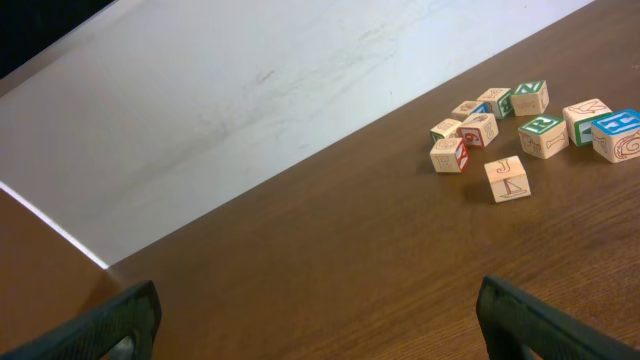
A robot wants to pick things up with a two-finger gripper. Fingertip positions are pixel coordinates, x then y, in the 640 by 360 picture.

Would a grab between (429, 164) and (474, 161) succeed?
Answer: Yes

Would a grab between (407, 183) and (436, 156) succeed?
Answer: No

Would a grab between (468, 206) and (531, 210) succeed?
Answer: No

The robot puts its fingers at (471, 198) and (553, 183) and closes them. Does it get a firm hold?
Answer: Yes

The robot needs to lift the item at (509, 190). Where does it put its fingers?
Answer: [[480, 193], [538, 179]]

